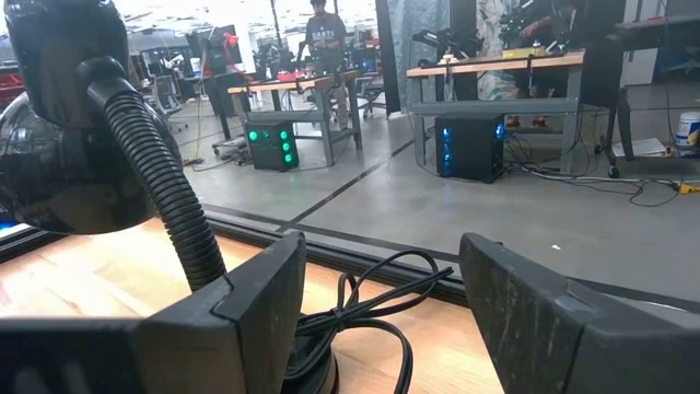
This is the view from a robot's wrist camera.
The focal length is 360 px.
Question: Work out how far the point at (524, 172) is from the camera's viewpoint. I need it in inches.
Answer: From where the picture was taken, the point at (524, 172) is about 99.1 inches away.

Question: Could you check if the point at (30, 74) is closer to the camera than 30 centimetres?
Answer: Yes.

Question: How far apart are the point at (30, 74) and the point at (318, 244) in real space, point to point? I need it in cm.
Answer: The distance of the point at (30, 74) from the point at (318, 244) is about 32.0 centimetres.

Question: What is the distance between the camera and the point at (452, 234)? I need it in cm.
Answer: The distance between the lens and the point at (452, 234) is 185.1 centimetres.

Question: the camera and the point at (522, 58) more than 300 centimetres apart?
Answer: No.

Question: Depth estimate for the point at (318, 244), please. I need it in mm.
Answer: In this image, the depth of the point at (318, 244) is roughly 459 millimetres.

